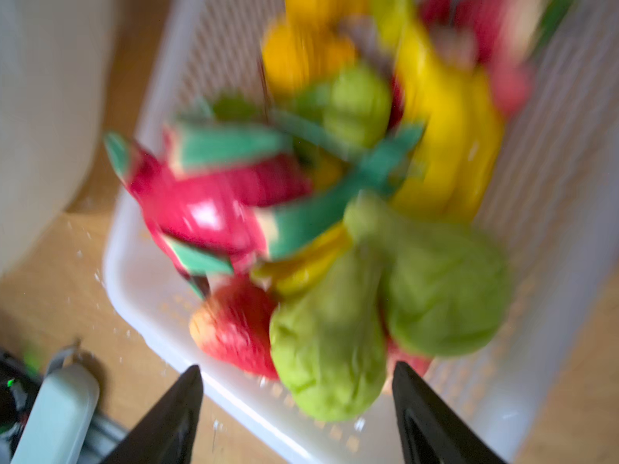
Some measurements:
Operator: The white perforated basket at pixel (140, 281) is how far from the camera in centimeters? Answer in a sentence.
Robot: From the lens, the white perforated basket at pixel (140, 281) is about 19.5 cm away.
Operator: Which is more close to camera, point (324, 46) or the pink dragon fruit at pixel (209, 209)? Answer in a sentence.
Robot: Between point (324, 46) and the pink dragon fruit at pixel (209, 209), the one that comes first in depth is the pink dragon fruit at pixel (209, 209).
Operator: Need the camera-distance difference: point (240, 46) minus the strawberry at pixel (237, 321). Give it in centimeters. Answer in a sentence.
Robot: Point (240, 46) is more remote from the camera than the strawberry at pixel (237, 321) by 6.4 cm.
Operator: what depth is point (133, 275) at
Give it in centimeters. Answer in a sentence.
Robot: Point (133, 275) is at a depth of 19.4 cm.
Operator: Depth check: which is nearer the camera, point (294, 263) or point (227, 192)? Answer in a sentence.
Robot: Of point (294, 263) and point (227, 192), the lower depth value goes to point (227, 192).
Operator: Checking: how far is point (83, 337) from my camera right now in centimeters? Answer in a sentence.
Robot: The depth at point (83, 337) is 34.5 cm.
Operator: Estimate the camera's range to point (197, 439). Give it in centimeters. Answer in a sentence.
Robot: The camera is separated from point (197, 439) by 28.6 cm.
